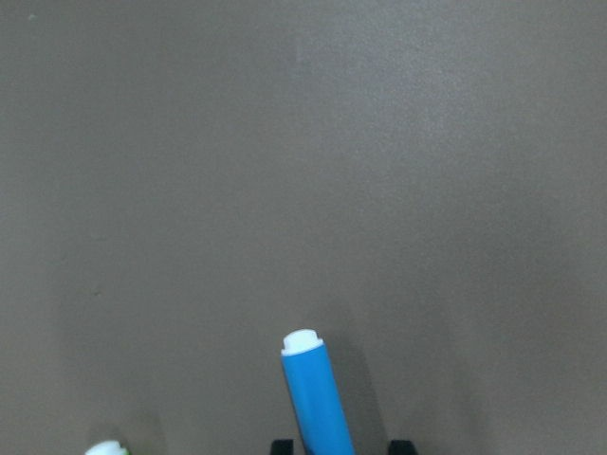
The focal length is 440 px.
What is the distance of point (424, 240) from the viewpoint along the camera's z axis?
0.531 feet

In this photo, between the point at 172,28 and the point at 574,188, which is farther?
the point at 172,28

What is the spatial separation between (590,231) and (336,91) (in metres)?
0.107

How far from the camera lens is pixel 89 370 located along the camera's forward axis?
0.173 m

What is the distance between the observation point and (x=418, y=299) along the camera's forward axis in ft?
0.523

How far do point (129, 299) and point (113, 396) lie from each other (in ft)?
0.124

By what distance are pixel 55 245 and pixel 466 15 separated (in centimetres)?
19.1

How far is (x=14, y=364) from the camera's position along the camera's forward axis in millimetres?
177

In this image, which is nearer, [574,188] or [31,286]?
[574,188]

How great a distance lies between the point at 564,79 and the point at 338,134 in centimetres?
8.6

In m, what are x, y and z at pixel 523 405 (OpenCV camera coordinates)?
(0.076, 0.062, 0.150)

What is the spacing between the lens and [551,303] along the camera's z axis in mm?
153

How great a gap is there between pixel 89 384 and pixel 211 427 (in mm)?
52

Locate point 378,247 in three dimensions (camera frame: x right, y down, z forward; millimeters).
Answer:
(28, 8, 164)

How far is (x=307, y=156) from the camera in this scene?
0.565 feet

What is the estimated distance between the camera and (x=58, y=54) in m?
0.194

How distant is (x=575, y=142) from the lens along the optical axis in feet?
0.523

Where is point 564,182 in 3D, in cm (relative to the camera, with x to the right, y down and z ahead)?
(9.4, -1.6, 15.8)

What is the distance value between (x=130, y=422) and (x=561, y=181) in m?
0.185

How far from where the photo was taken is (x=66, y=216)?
0.183 m

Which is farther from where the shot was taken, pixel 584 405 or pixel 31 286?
pixel 31 286
